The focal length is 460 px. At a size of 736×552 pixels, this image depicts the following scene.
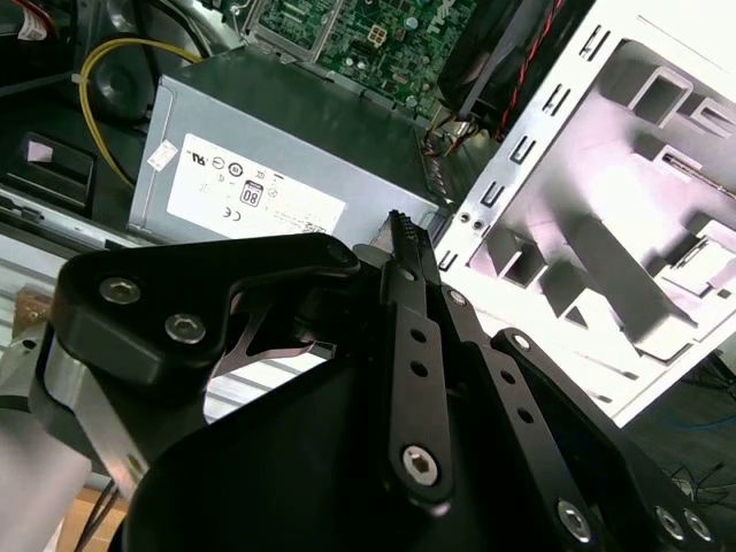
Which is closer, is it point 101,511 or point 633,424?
point 101,511

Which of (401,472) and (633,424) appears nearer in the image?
(401,472)

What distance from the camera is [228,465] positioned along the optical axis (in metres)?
0.061

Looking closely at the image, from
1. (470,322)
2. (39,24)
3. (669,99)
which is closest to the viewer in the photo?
(470,322)

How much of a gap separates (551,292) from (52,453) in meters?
0.462

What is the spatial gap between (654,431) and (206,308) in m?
2.147

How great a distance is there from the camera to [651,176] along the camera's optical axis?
0.359m

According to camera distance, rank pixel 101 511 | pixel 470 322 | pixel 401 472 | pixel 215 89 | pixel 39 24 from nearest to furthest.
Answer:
pixel 401 472 < pixel 470 322 < pixel 215 89 < pixel 39 24 < pixel 101 511

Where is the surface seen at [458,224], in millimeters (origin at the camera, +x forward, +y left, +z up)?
(205, -41, 21)

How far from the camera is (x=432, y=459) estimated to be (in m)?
0.068

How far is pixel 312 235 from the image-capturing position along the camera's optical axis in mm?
122

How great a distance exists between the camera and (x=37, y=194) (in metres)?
0.215

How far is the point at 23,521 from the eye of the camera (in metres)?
0.374

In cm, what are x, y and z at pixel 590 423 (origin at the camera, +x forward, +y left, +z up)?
(9.7, -4.8, -3.3)

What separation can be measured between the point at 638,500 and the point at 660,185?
0.357 meters

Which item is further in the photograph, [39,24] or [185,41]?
[185,41]

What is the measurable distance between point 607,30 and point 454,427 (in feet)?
0.503

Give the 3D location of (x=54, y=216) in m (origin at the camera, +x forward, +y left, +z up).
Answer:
(0.214, 0.148, 0.026)

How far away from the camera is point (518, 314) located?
44.4 centimetres

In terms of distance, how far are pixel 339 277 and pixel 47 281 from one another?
0.445m

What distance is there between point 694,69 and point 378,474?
382 mm

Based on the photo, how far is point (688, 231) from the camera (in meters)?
0.383

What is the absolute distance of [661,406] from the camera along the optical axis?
66.59 inches
